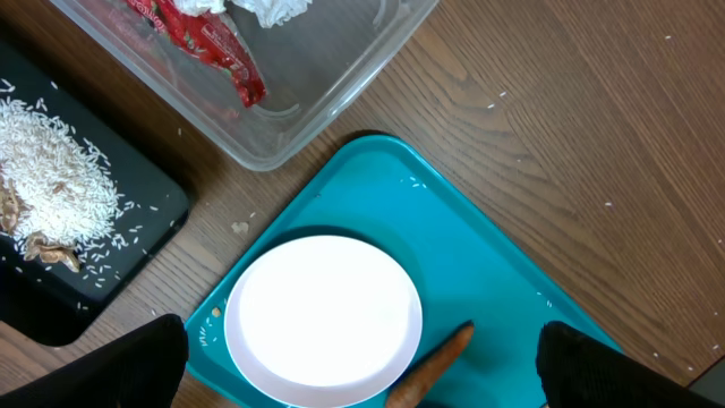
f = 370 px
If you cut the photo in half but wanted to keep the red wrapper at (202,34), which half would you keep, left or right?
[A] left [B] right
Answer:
[A]
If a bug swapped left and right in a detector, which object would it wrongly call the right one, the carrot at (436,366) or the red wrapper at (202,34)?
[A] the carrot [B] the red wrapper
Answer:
[B]
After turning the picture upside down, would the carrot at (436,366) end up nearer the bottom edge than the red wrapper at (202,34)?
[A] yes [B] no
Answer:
[B]
